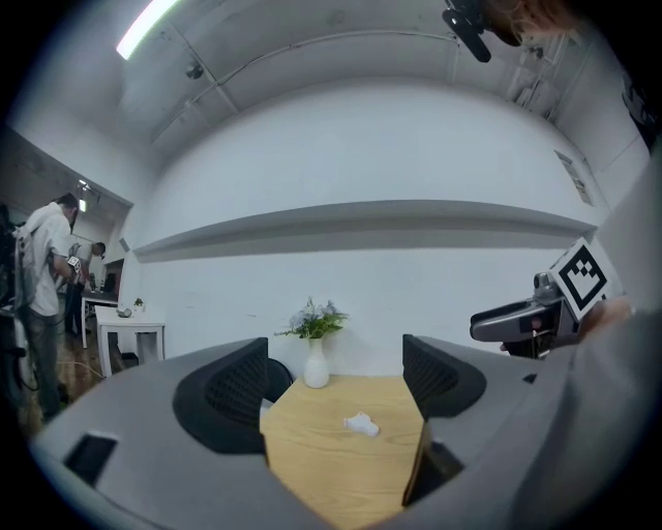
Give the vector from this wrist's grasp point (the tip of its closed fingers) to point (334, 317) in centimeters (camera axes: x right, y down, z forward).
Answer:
(-0.8, 13.7, 42.5)

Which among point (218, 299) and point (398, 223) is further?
point (218, 299)

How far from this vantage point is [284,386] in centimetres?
54.6

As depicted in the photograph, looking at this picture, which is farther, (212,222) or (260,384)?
(212,222)

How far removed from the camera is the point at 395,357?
22.89 inches

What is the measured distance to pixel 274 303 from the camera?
0.742 metres

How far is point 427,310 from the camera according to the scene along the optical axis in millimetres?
604

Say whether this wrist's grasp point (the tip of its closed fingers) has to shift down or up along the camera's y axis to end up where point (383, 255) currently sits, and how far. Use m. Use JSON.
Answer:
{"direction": "up", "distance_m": 0.092}

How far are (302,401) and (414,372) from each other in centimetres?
55.1

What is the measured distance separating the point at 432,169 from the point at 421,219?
24.6 centimetres

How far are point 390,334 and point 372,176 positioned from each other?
68.6 centimetres

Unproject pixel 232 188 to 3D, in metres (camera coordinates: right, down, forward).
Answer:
(-0.623, -0.456, 0.799)

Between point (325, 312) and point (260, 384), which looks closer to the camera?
point (260, 384)

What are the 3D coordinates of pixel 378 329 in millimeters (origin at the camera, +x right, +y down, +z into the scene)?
(186, 283, 626)

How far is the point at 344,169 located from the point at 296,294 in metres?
0.634

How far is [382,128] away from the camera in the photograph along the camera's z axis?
2.261 feet

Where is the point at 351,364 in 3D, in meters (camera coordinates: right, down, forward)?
(0.072, 0.441, 0.608)

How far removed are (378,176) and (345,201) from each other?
187 millimetres

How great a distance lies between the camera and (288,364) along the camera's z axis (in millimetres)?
652

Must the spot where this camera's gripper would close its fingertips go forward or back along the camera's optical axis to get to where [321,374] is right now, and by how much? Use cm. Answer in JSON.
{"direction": "forward", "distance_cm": 40.1}

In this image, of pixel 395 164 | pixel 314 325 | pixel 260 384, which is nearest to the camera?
pixel 260 384

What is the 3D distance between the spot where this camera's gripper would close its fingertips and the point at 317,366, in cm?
53.0

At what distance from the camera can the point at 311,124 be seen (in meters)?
0.813

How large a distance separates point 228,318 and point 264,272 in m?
0.360

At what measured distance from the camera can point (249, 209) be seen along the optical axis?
0.714m

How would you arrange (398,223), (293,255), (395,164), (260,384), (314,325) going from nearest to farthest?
(260,384)
(314,325)
(395,164)
(398,223)
(293,255)

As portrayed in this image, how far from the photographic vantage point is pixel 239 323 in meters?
0.754
